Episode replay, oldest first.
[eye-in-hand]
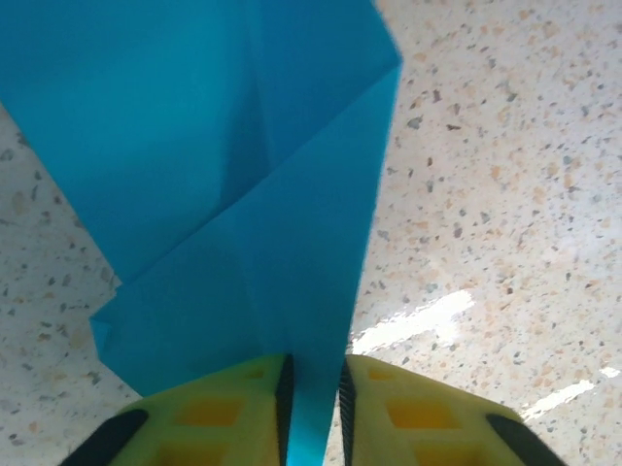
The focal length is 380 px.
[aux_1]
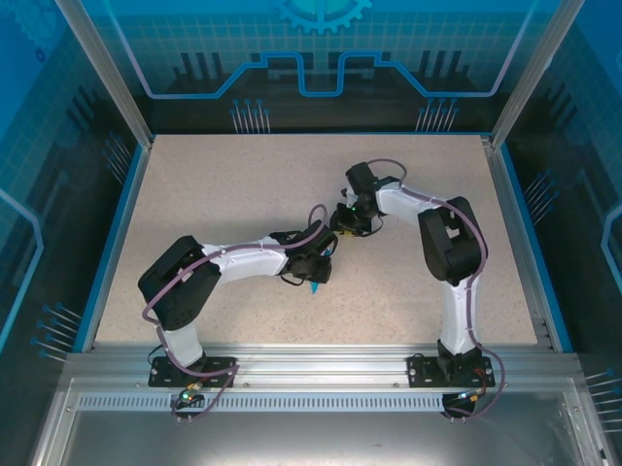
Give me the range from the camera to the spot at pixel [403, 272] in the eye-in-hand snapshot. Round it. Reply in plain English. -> It's roughly 11 cm from the lens.
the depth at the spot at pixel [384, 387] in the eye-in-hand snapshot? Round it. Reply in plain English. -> Somewhere near 7 cm.
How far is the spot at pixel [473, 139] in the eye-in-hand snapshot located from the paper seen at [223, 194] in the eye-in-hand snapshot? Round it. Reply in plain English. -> Estimated: 7 cm.
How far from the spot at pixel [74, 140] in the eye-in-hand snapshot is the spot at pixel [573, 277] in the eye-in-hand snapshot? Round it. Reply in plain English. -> It comes to 15 cm.
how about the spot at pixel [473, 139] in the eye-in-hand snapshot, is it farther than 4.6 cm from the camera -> yes
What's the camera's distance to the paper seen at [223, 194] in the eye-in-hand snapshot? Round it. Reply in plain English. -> About 10 cm.
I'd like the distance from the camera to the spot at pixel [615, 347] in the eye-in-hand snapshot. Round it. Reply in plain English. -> Estimated at 13 cm.
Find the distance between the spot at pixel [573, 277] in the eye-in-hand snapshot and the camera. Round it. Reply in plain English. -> 12 cm.
